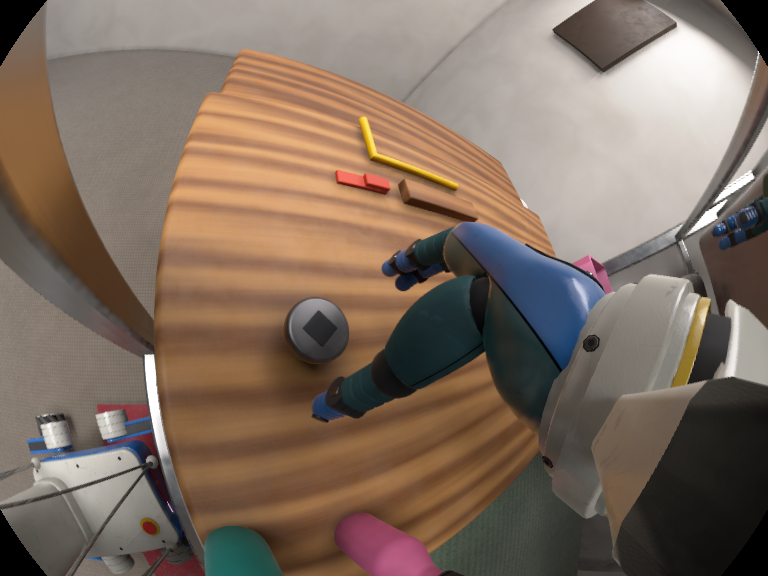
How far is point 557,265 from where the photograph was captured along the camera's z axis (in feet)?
0.217

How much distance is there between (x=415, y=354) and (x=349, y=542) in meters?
0.197

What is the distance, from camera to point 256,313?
21.3cm

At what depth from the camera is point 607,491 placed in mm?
12

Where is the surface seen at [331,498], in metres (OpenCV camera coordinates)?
(-0.047, 0.187, 0.183)

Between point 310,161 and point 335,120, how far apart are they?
13.0 cm

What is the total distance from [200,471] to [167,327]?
116mm

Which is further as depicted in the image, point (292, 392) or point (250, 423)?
point (292, 392)

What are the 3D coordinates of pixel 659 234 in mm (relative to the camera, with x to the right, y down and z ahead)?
(1136, -221, 663)

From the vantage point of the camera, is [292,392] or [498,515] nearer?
[292,392]

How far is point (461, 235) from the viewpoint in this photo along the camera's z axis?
0.116 m

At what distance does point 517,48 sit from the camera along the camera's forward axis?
115.4cm

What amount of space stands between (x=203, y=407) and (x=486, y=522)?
671 mm

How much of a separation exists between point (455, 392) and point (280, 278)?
0.808 feet

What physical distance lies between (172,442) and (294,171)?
12.08 inches

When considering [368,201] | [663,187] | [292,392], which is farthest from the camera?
[663,187]

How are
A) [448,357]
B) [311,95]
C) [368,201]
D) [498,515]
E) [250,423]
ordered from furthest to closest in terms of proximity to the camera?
[498,515], [311,95], [368,201], [250,423], [448,357]

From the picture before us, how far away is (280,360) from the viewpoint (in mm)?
210

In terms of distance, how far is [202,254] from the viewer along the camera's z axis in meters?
0.198

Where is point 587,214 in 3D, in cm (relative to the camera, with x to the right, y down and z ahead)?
(101.9, -36.8, 103.2)

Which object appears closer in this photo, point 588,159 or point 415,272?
point 415,272

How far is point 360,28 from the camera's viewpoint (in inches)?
52.32

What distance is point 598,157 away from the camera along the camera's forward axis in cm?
93.5
